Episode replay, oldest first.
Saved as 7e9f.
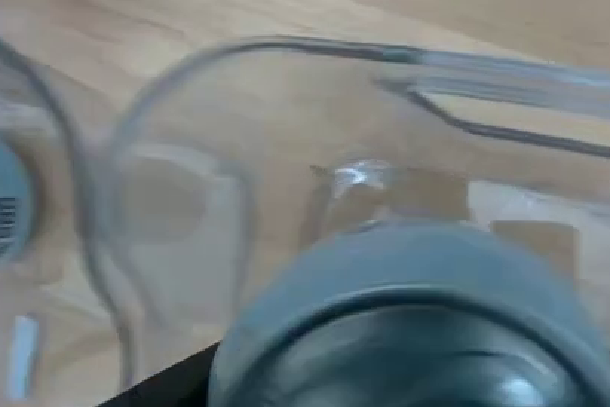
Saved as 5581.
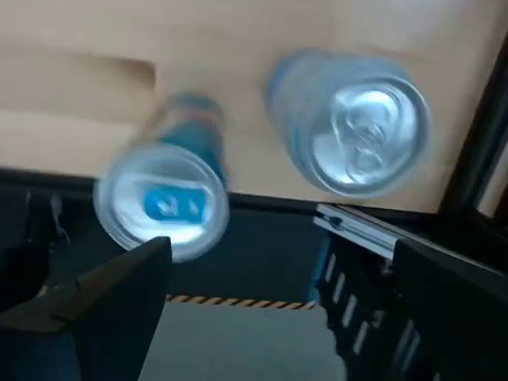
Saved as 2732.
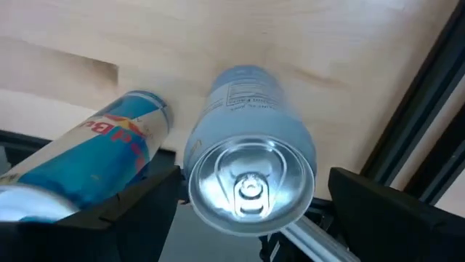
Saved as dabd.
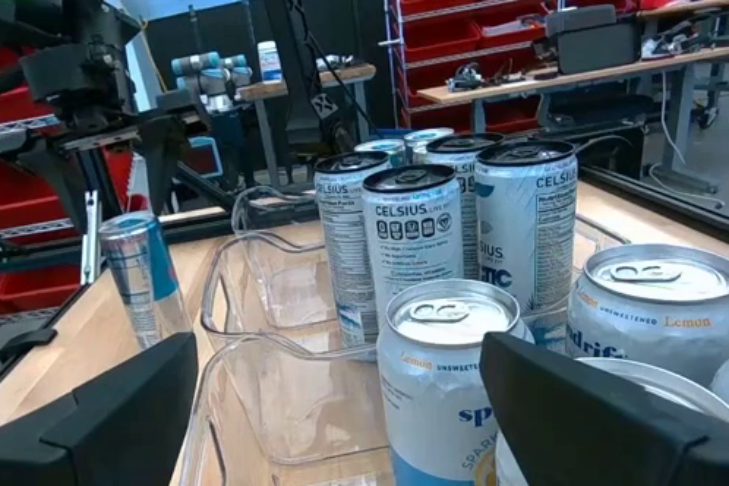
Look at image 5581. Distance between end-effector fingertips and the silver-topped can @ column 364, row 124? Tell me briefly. The gap is 7.4 cm.
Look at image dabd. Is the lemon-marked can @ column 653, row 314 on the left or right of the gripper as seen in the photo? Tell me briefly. Right, as far as I can tell.
